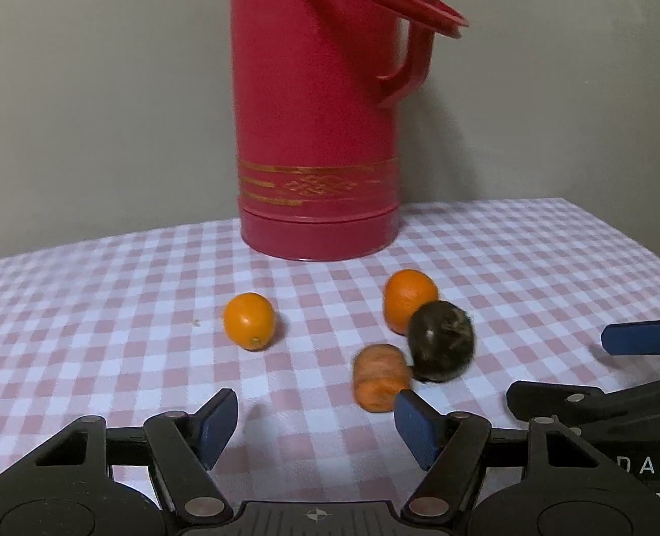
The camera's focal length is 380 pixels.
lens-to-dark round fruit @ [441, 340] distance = 18.1 cm.
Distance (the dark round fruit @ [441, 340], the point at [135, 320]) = 20.1 cm.
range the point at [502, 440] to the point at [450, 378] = 10.9 cm.
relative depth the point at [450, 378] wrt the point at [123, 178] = -19.7 cm.
